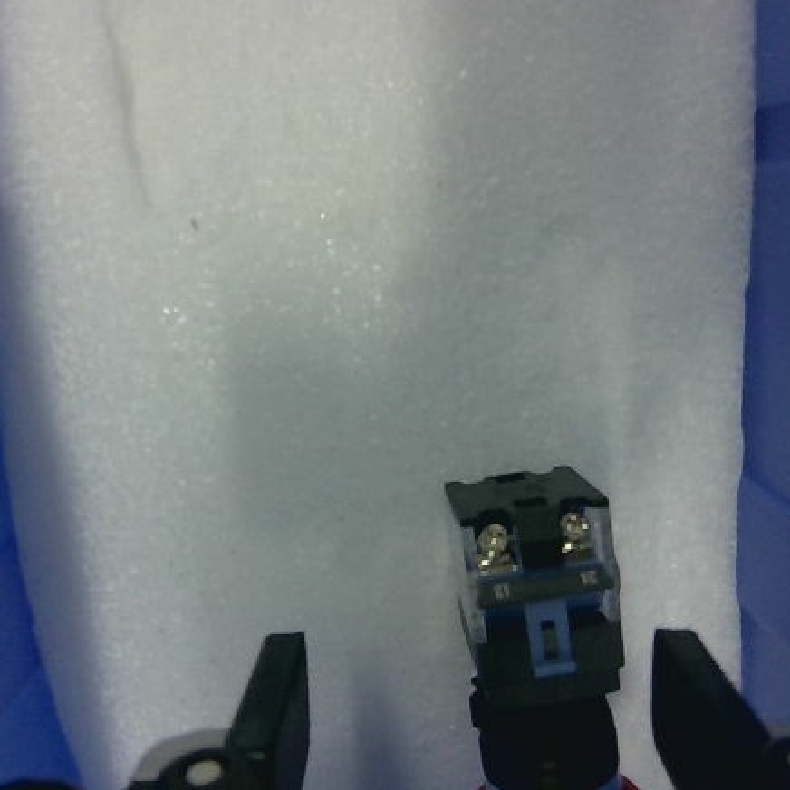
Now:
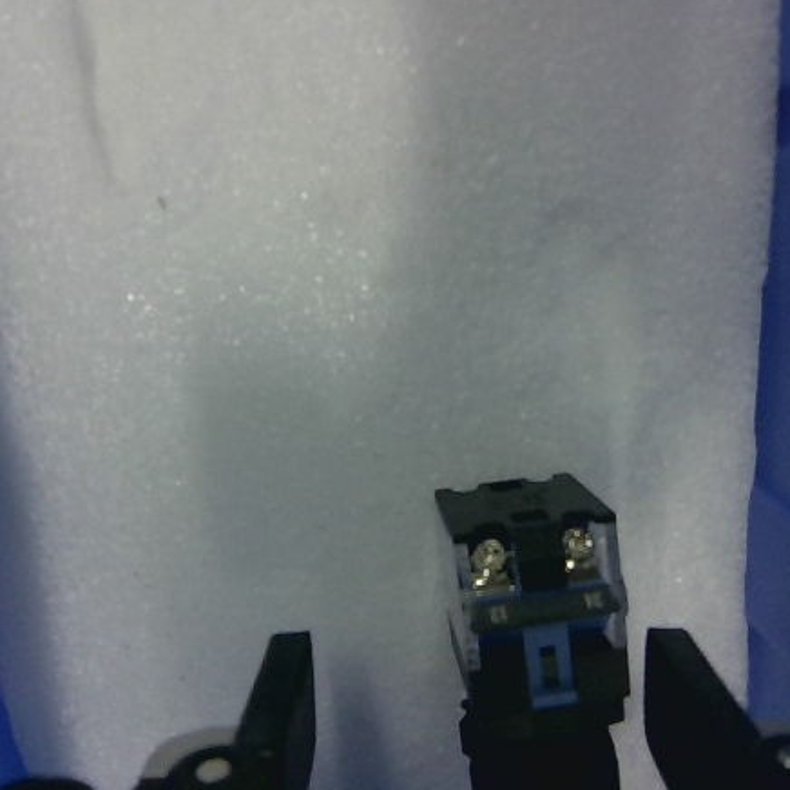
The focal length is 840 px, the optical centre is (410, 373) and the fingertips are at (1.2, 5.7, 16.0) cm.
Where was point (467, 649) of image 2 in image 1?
[474, 626]
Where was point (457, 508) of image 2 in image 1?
[464, 495]
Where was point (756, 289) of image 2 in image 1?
[740, 293]
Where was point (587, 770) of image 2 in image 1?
[587, 740]
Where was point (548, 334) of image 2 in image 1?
[546, 338]
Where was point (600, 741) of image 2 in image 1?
[598, 710]
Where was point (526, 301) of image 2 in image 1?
[526, 308]
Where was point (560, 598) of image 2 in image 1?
[559, 576]
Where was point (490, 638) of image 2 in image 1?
[494, 613]
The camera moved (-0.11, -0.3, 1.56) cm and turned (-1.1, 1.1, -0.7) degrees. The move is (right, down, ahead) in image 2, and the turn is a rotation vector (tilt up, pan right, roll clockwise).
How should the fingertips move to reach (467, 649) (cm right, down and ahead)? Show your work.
Match in image 1: (474, 626)
Lens distortion: small
With the camera's turn undone = (474, 626) rotated by (1.1, -1.1, 0.7) degrees = (455, 609)
Parallax in y = 609 - 649 = -40 px
Pixels from centre = 609 - 373 = 236 px
Depth = (focal length · move down - pixels from centre · move ahead) / parallax = (840 · (-0.3) - 236 · 1.56) / (-40) = (-252 - 368.16) / (-40) = -620.16 / (-40) = 15.5 cm
Right of the camera = (x - centre x) · depth / focal length = (467 - 410) · 15.5 / 840 = 1.1 cm
Down from the camera = (y - centre y) · depth / focal length = (649 - 373) · 15.5 / 840 = 5.1 cm
From the fingertips = (right, down, depth) - fingertips = (1.1, 5.1, 15.5) - (1.2, 5.7, 16.0) = (-0.1, -0.6, -0.5) cm
Between the fingers? yes
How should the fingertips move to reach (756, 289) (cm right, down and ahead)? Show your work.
Match in image 1: (740, 293)
Lens distortion: small
With the camera's turn undone = (740, 293) rotated by (1.1, -1.1, 0.7) degrees = (723, 281)
Parallax in x = 723 - 756 = -33 px
Pixels from centre = 723 - 410 = 313 px
Depth = (focal length · move right - pixels from centre · move ahead) / parallax = (840 · (-0.11) - 313 · 1.56) / (-33) = (-92.4 - 488.28) / (-33) = -580.68 / (-33) = 17.6 cm
Right of the camera = (x - centre x) · depth / focal length = (756 - 410) · 17.6 / 840 = 7.2 cm
Down from the camera = (y - centre y) · depth / focal length = (289 - 373) · 17.6 / 840 = -1.8 cm
From the fingertips = (right, down, depth) - fingertips = (7.2, -1.8, 17.6) - (1.2, 5.7, 16.0) = (6.0, -7.5, 1.6) cm
Between the fingers? no
